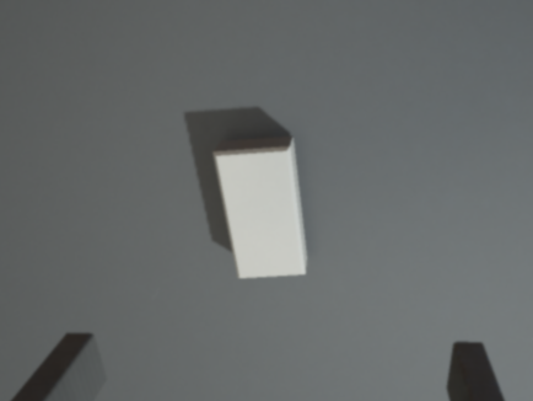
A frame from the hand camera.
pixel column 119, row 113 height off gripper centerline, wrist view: Up by 32 mm
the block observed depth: 188 mm
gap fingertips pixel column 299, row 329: 132 mm
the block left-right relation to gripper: Left
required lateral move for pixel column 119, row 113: Left
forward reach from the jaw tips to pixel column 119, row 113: 103 mm
